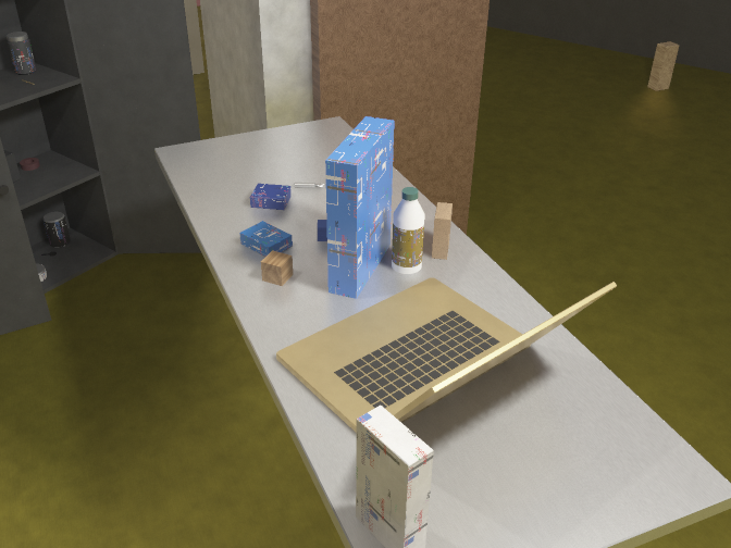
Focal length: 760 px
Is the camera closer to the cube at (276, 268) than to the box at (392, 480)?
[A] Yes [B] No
[B] No
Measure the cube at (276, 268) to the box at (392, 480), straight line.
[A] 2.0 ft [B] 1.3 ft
[A] 2.0 ft
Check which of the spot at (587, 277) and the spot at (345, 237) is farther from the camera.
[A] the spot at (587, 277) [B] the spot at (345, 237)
[A] the spot at (587, 277)
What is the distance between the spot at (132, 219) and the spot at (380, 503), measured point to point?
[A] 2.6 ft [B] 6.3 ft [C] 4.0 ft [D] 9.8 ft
[B] 6.3 ft
